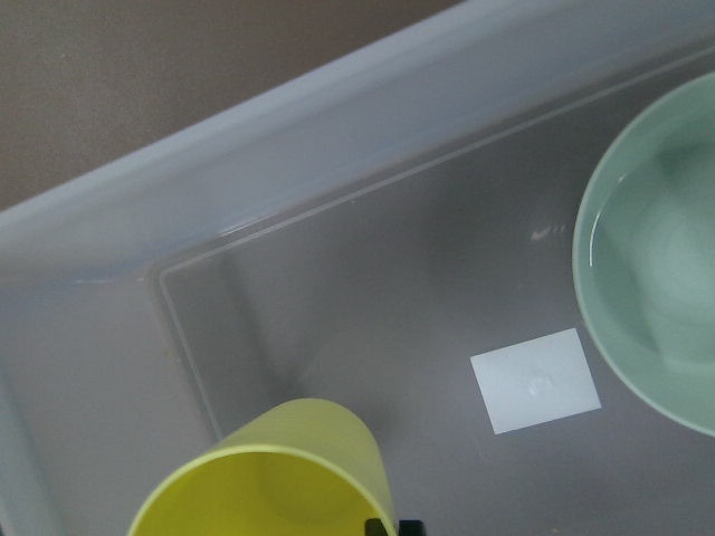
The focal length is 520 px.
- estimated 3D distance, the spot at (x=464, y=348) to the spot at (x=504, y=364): 1.8 cm
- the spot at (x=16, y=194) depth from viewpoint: 25.5 cm
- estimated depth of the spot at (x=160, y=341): 24.6 cm
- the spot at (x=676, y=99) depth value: 19.9 cm
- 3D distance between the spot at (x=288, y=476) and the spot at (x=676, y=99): 21.5 cm
